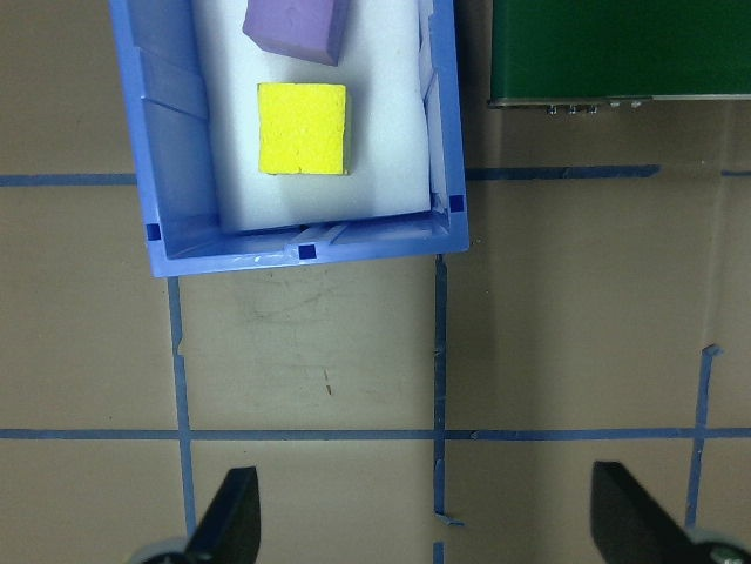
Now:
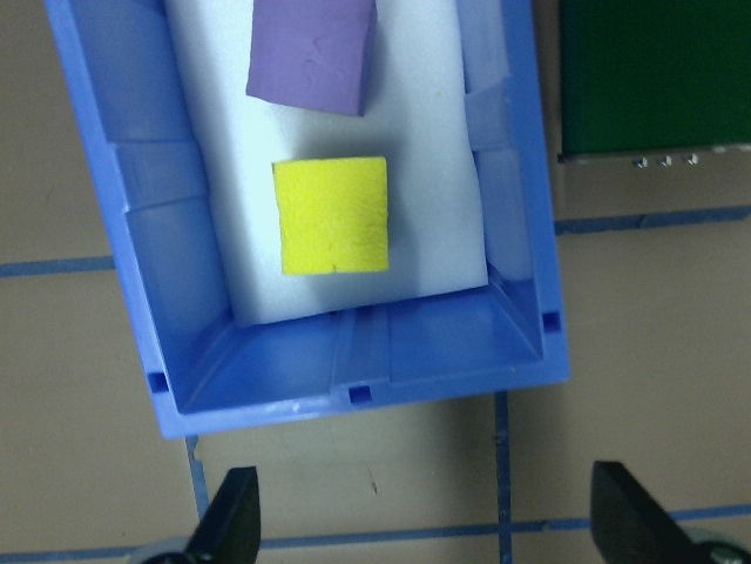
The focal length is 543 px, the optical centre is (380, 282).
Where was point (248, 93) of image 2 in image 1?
[244, 31]
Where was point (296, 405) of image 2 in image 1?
[257, 258]
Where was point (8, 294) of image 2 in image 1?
[39, 200]
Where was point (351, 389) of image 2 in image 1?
[300, 247]
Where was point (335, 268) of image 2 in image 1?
[300, 169]
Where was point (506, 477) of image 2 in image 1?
[443, 388]
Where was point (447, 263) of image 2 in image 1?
[395, 185]
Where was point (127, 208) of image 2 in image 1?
[143, 95]
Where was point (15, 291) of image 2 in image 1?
[45, 199]
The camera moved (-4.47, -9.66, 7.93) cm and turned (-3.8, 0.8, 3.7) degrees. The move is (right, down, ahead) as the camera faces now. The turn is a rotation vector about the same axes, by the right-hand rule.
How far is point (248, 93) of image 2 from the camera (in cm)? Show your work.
Same point in image 1: (244, 31)
Lens distortion: small
With the camera's turn undone = (244, 31) rotated by (3.8, -0.8, -3.7) degrees = (213, -5)
Disparity in y = -5 - 93 = -98 px
Pixels from centre = -5 - 282 = -287 px
Depth = (focal length * move down - pixels from centre * move ahead) / disparity = (543 * (-9.66) - (-287) * 7.93) / (-98) = (-5245.38 - (-2275.91)) / (-98) = -2969.47 / (-98) = 30.3 cm
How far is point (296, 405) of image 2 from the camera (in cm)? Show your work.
Same point in image 1: (257, 258)
Lens distortion: small
With the camera's turn undone = (257, 258) rotated by (3.8, -0.8, -3.7) degrees = (246, 230)
Disparity in y = 230 - 405 = -175 px
Pixels from centre = 230 - 282 = -52 px
Depth = (focal length * move down - pixels from centre * move ahead) / disparity = (543 * (-9.66) - (-52) * 7.93) / (-175) = (-5245.38 - (-412.36)) / (-175) = -4833.02 / (-175) = 27.6 cm
